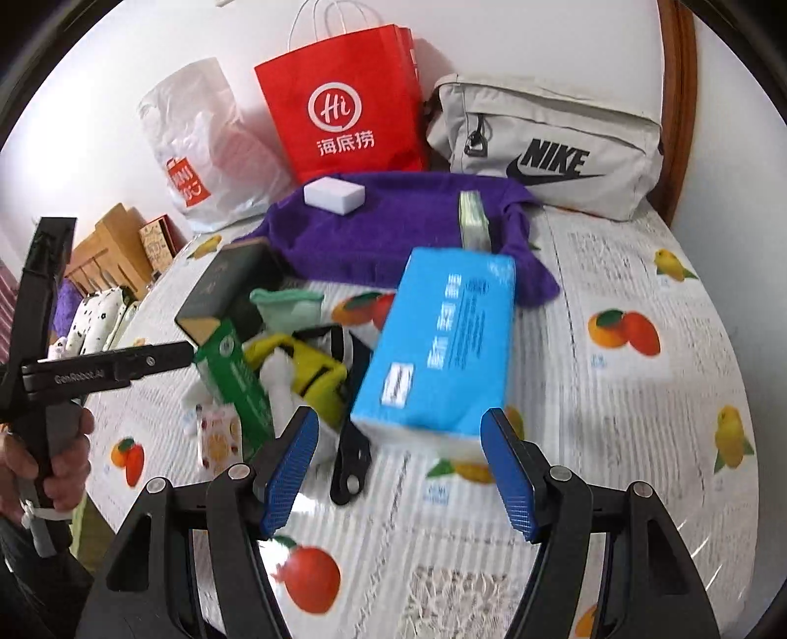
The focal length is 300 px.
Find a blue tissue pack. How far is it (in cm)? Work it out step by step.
Position in the image: (438, 344)
Endpoints: (384, 324), (508, 369)
Span in the image = √((508 − 384)² + (369 − 324)²) = 132 px
True span ≈ 8.6 cm
Distance from the camera = focal length × true span / span in the image = 300 × 8.6 / 132 = 19.5 cm
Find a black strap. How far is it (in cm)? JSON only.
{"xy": [352, 457], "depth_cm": 19.3}
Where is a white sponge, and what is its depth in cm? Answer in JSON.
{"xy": [335, 194], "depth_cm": 38.8}
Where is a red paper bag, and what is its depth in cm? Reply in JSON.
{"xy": [345, 103], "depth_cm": 34.8}
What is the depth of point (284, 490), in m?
0.08
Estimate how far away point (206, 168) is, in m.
0.36
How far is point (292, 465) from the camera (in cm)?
8.5
